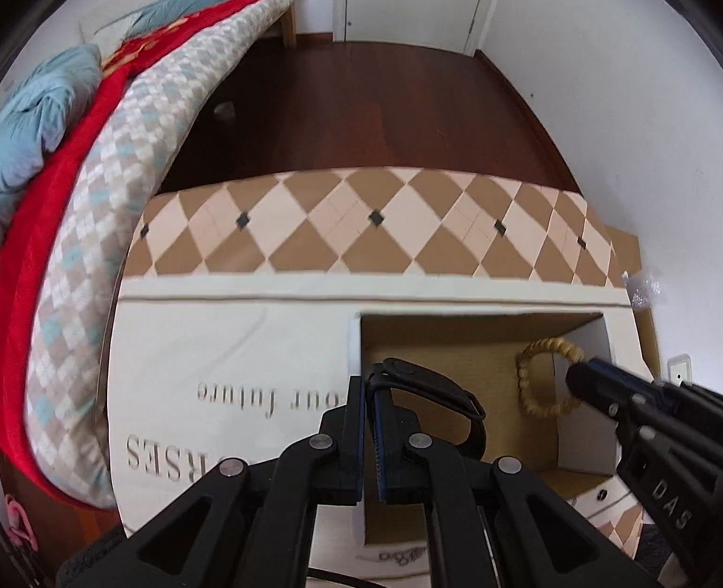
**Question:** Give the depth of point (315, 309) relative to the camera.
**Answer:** It's 8.4 in away.

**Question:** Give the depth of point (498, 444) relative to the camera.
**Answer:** It's 7.1 in away.

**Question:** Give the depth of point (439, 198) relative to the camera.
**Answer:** It's 10.2 in away.

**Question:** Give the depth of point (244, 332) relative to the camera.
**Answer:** It's 8.0 in away.

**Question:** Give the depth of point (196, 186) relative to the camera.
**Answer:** It's 32.1 in away.

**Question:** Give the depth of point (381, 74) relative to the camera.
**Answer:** It's 44.3 in away.

